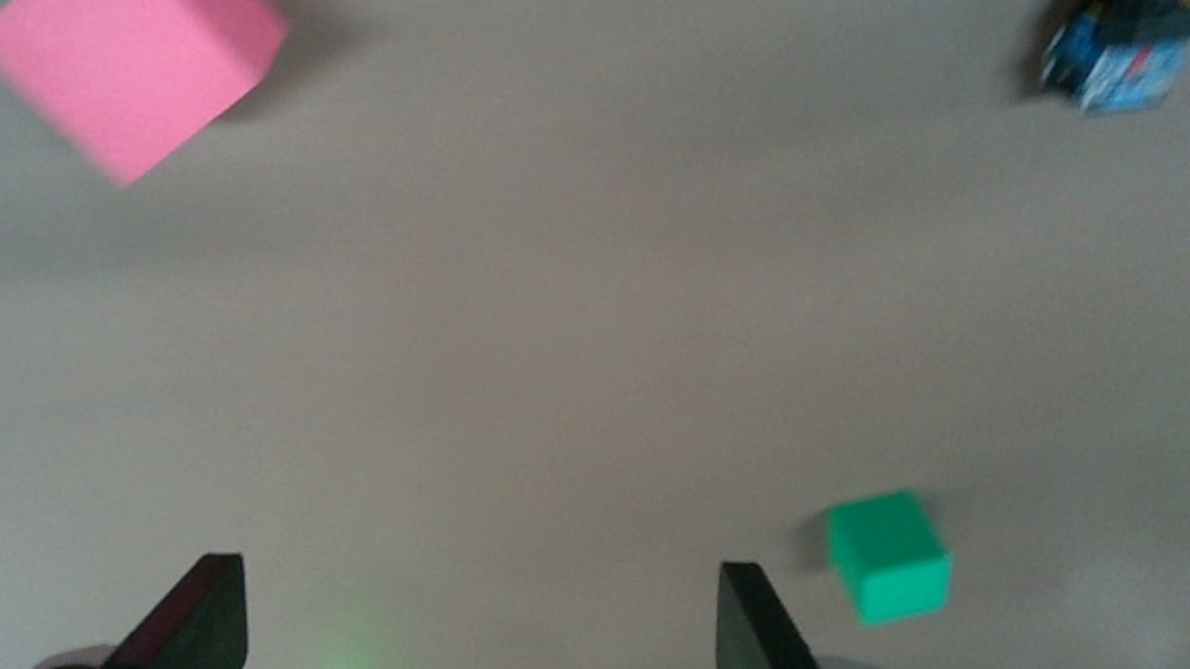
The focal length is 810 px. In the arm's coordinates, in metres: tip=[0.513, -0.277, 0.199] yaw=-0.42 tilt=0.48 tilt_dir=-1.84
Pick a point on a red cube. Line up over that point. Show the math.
Red cube: at (129, 34)
Where the gripper would land: (466, 189)
Error right in the image: about -0.094 m
Error up in the image: about 0.084 m
Image right, in the arm's axes = (cos(yaw), sin(yaw)) = (cos(-0.42), sin(-0.42)) = (0.913, -0.408)
Image up, in the arm's axes = (-sin(yaw), cos(yaw)) = (0.408, 0.913)
Move = error right * image right + error up * image up = -0.094 * (0.913, -0.408) + 0.084 * (0.408, 0.913) = (-0.052, 0.115) m
Goal = tip + move = (0.513, -0.277) + (-0.052, 0.115) = (0.461, -0.162) m
Distance to move = sqrt((-0.052)^2 + 0.115^2) = 0.126 m
Already lined up (within 0.02 m)? 0.126 >= 0.02, so no
